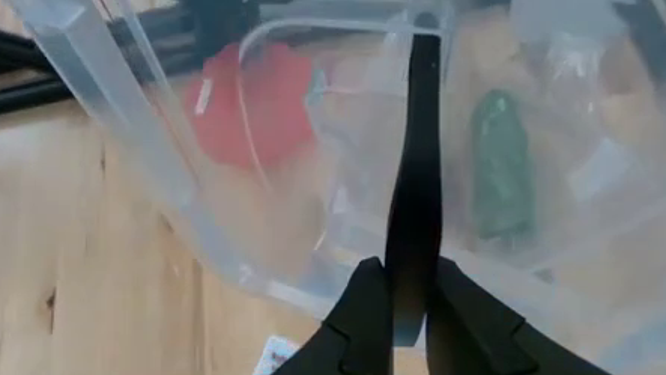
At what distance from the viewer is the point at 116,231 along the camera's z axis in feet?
1.44

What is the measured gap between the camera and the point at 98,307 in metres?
0.41

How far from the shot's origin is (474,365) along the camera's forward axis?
0.223 ft

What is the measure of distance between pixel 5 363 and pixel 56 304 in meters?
0.06

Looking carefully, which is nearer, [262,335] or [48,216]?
[262,335]

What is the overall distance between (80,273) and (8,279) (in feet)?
0.22

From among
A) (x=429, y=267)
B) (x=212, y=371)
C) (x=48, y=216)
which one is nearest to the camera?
(x=429, y=267)

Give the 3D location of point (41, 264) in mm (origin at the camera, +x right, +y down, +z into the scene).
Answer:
(-255, 68, 436)

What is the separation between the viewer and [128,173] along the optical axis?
463 millimetres

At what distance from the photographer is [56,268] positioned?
0.43 metres

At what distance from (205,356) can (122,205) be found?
163 mm

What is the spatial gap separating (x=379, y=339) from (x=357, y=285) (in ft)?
0.07

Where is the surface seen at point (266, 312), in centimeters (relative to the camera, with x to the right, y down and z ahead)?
(-5.1, 9.8, 38.2)

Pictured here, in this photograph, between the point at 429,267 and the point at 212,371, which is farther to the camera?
the point at 212,371

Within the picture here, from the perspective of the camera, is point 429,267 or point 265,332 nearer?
point 429,267

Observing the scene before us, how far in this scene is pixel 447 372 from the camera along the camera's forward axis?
0.267 feet

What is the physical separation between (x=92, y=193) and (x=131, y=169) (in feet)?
0.14

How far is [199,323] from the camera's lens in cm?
38.8

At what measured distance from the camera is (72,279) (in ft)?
1.39

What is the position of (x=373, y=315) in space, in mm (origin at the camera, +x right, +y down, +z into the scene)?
(7, 21, 77)

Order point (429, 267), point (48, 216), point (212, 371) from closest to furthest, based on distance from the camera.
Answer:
point (429, 267), point (212, 371), point (48, 216)

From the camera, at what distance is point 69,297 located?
1.369ft

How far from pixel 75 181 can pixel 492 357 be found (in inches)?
19.07
